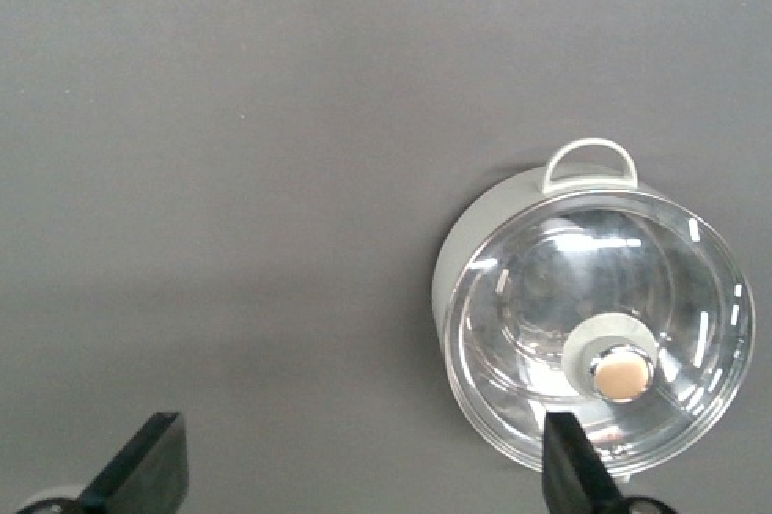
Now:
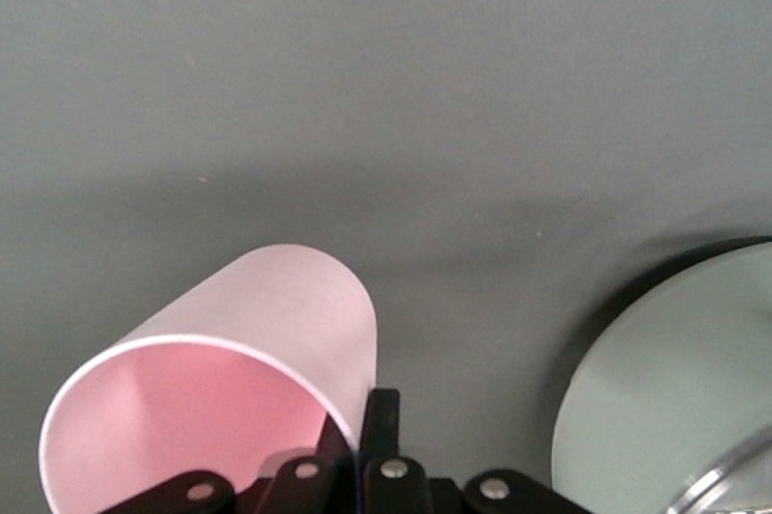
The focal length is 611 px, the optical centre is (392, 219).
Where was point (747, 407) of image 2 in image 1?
[505, 215]
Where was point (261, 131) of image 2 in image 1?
[275, 89]
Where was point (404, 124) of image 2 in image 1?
[355, 91]
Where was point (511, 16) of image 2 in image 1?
[415, 36]
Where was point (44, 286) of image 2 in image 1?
[135, 175]
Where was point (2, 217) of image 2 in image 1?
[117, 130]
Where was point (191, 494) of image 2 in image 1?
on the gripper
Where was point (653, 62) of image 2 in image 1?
[489, 65]
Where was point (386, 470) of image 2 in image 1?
on the gripper
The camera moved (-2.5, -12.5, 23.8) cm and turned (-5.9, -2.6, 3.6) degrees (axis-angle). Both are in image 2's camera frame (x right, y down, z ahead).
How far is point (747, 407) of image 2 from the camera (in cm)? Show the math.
Same point in image 1: (505, 215)
Lens distortion: small
Corrected for the turn = (505, 215) rotated by (5.9, 2.6, -3.6) degrees = (532, 143)
Parallax in y = 143 - 407 = -264 px
Pixels from centre = 143 - 219 = -76 px
Depth = (focal length * move down - pixels from centre * move ahead) / parallax = (611 * (-12.5) - (-76) * 23.8) / (-264) = (-7637.5 - (-1808.8)) / (-264) = -5828.7 / (-264) = 22.1 cm
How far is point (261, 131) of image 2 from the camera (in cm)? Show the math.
Same point in image 1: (275, 89)
Lens distortion: small
Corrected for the turn = (275, 89) rotated by (5.9, 2.6, -3.6) degrees = (291, 30)
Parallax in y = 30 - 131 = -101 px
Pixels from centre = 30 - 219 = -189 px
Depth = (focal length * move down - pixels from centre * move ahead) / parallax = (611 * (-12.5) - (-189) * 23.8) / (-101) = (-7637.5 - (-4498.2)) / (-101) = -3139.3 / (-101) = 31.1 cm
